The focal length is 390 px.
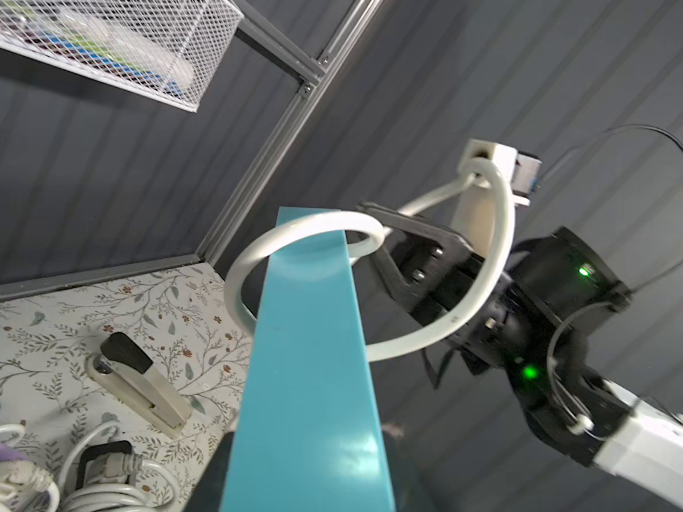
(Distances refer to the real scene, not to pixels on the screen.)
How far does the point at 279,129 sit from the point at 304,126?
5.2cm

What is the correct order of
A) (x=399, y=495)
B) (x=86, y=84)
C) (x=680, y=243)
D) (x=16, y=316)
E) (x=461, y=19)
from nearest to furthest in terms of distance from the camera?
(x=399, y=495) < (x=86, y=84) < (x=16, y=316) < (x=680, y=243) < (x=461, y=19)

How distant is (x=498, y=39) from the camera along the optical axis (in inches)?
25.74

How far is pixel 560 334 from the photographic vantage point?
33.4 cm

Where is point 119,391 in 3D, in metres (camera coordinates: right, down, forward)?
(-0.288, 0.164, 0.483)

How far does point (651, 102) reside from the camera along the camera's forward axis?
60.2 cm

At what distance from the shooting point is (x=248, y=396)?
0.09 meters

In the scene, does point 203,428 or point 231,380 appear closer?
point 203,428

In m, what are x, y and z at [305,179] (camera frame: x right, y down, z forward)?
(-0.079, -0.149, 0.792)

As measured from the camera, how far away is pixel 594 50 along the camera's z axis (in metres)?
0.61

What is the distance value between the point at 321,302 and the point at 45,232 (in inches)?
21.88

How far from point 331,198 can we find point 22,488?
0.61 m

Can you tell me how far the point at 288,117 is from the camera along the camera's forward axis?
768 millimetres

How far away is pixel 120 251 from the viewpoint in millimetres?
651

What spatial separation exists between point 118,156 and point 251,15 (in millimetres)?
262

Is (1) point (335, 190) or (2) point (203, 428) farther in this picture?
(1) point (335, 190)

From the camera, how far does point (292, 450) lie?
7.5 cm

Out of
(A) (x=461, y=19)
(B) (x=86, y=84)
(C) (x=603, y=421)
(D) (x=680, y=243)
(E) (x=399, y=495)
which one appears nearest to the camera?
(E) (x=399, y=495)

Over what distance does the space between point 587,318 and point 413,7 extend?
0.59m

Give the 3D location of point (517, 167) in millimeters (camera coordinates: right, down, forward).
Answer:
(127, -61, 295)

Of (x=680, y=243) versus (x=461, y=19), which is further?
(x=461, y=19)

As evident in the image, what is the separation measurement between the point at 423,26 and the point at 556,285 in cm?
54.6

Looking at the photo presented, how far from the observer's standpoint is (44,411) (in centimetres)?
41.3
